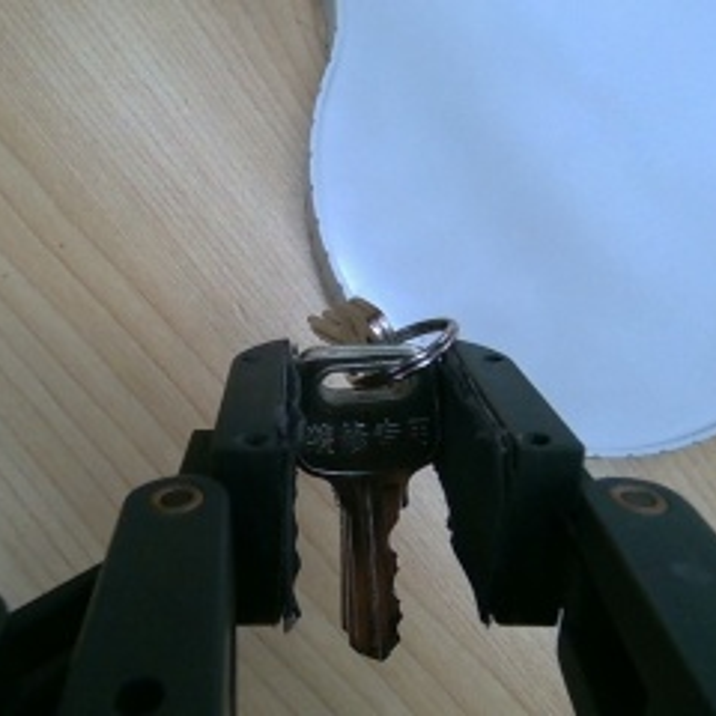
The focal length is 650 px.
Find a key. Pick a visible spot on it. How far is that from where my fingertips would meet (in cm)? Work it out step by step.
Where the fingertips would meet: pixel (363, 395), depth ≈ 11.2 cm
Key: pixel (368, 446), depth ≈ 10.0 cm
Ahead = object depth − fingertip depth = 10.0 − 11.2 = -1.2 cm
Right of the fingertips ≈ 0.0 cm
Down from the fingertips ≈ 0.7 cm
Distance = √(ahead² + right² + down²) = √((-1.2)² + 0.0² + 0.7²) = 1.4 cm
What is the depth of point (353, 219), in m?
0.187
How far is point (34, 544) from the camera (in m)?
0.183
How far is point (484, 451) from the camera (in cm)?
8.0
